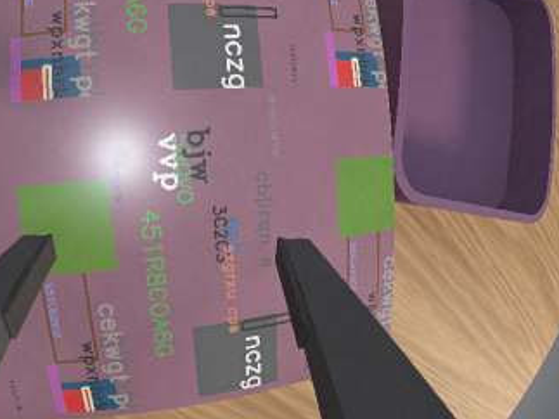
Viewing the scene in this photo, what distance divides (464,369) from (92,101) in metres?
0.33

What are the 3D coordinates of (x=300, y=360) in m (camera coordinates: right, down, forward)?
(0.010, 0.062, 0.160)

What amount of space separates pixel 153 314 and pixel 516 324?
334mm

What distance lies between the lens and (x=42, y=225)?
0.381 feet

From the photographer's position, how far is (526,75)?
0.27 m

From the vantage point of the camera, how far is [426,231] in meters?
0.26

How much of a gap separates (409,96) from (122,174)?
18.6cm

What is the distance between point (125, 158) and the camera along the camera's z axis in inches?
4.89

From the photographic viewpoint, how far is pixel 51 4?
0.351 feet

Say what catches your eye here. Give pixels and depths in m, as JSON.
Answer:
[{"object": "tray", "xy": [464, 73], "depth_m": 0.260}, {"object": "box", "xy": [144, 141], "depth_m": 0.126}]

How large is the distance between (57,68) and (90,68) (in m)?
0.01

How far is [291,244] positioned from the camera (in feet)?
0.35

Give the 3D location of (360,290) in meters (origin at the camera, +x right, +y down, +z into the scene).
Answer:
(0.034, 0.033, 0.167)

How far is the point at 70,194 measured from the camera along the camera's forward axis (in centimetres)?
11.9

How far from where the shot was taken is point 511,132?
0.940ft
